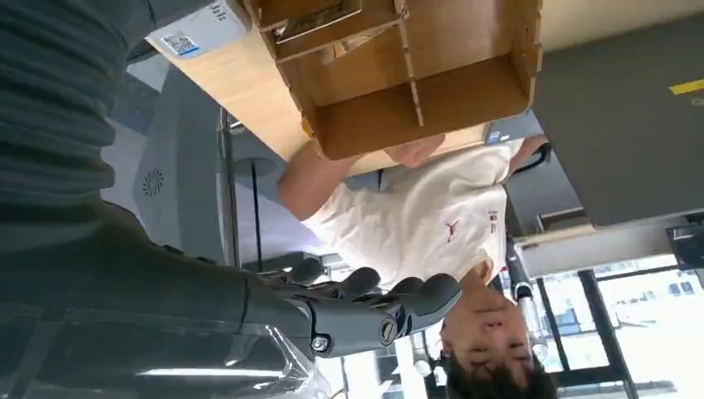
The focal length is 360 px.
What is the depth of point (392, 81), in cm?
34.9
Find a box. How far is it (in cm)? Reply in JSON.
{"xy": [436, 78], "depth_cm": 34.5}
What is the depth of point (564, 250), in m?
2.654
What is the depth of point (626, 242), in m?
2.525
